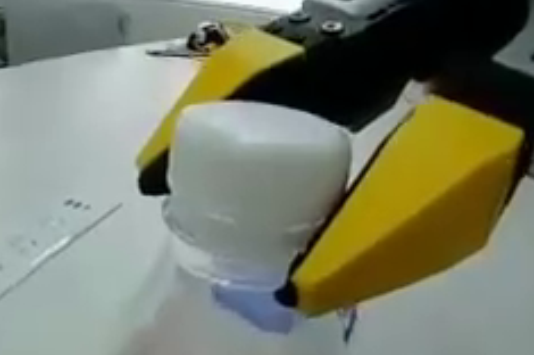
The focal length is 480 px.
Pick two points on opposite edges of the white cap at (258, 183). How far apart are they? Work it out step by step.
Actual size ~ 2.9 cm
Edge pixels: (168, 168), (339, 197)
Size in the image = sqrt((339 - 168)**2 + (197 - 168)**2) = 173 px
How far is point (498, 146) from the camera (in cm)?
7.6
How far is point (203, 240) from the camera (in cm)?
7.8
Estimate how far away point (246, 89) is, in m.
0.105
